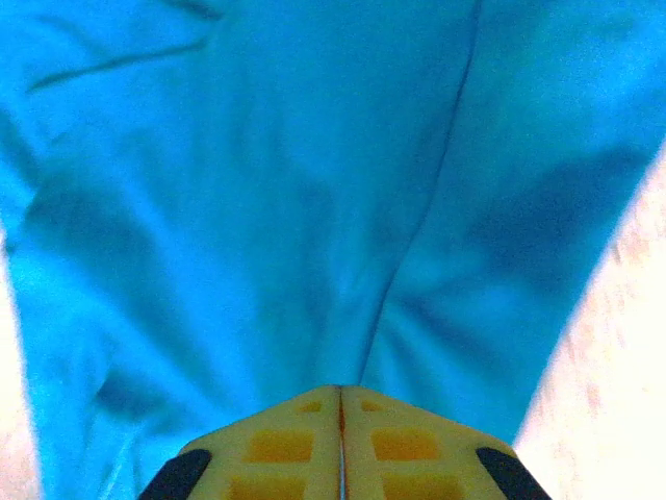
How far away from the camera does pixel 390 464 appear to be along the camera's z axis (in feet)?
0.20

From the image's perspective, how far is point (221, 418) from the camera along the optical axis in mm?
171

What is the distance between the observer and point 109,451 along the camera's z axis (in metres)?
0.21

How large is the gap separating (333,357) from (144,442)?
12.1cm

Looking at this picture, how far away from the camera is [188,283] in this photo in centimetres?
16.9

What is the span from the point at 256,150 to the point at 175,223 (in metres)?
0.05

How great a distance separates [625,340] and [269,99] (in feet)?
0.41

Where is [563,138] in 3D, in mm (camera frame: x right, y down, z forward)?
(57, -29, 100)

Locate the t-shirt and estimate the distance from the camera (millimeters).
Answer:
[311, 209], 137 millimeters

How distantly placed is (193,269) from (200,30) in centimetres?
8.8

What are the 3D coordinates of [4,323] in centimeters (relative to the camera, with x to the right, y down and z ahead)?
(-20.5, 4.3, 25.0)

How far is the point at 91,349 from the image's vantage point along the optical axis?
0.679 ft

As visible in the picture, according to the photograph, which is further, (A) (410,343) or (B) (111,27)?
(B) (111,27)

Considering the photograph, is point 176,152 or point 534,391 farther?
point 176,152

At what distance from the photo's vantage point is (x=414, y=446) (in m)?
0.07

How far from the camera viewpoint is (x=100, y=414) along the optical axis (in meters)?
0.21

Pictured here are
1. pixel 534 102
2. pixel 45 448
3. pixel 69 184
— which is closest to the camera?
pixel 534 102

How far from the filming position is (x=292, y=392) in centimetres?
15.4
